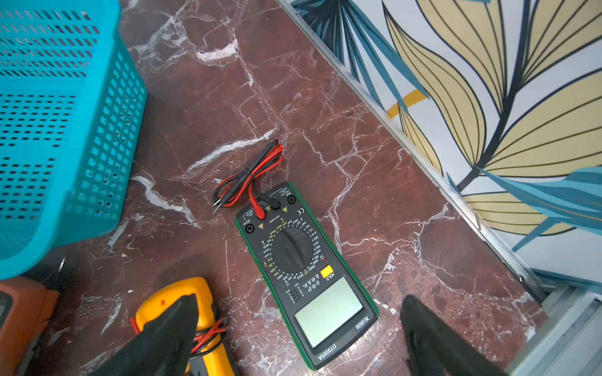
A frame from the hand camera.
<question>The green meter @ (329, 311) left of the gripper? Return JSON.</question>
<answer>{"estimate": false}</answer>
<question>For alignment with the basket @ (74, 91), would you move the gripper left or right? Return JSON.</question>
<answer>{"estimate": "left"}</answer>
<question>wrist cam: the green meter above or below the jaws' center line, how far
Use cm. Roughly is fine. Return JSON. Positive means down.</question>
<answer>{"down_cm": 12}</answer>
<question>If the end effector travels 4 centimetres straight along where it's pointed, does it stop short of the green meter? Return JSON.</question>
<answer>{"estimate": true}</answer>
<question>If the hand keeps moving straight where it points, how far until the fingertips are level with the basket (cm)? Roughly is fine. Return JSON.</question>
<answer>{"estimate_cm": 27}</answer>
